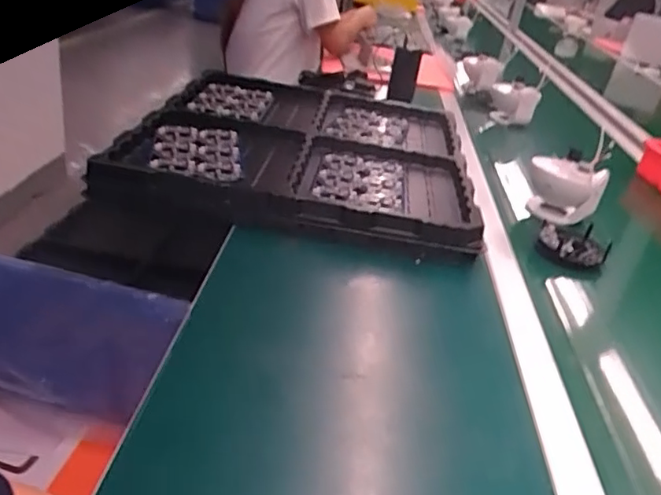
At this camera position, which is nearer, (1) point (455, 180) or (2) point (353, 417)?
(2) point (353, 417)

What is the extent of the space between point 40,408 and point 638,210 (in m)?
1.302

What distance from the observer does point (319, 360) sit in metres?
0.575

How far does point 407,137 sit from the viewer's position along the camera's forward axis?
1154 millimetres

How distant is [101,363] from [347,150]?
0.527 m

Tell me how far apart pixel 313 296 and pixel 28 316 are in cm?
50.6

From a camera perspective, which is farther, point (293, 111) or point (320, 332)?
point (293, 111)

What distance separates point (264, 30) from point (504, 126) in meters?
0.709

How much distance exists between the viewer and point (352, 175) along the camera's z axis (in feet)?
2.936

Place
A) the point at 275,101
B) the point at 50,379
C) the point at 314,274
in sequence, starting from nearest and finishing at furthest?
the point at 314,274, the point at 50,379, the point at 275,101

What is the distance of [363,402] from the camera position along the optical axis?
0.529 metres

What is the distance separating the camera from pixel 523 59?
169.7cm

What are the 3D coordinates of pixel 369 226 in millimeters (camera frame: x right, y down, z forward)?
(51, -27, 759)

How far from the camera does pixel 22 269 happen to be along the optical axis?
0.892m

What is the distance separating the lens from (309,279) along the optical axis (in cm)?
71.4

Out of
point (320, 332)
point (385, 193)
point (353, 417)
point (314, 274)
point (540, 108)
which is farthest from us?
point (540, 108)

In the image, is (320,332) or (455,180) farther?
(455,180)

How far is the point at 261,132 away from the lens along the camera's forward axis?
1006mm

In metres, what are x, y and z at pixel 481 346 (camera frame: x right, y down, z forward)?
(0.159, 0.105, 0.619)

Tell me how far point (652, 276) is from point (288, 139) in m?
0.856

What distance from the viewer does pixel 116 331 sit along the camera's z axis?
0.900 m

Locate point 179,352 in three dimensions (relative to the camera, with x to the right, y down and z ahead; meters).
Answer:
(-0.149, 0.104, 0.579)

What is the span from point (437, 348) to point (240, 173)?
39.8 cm
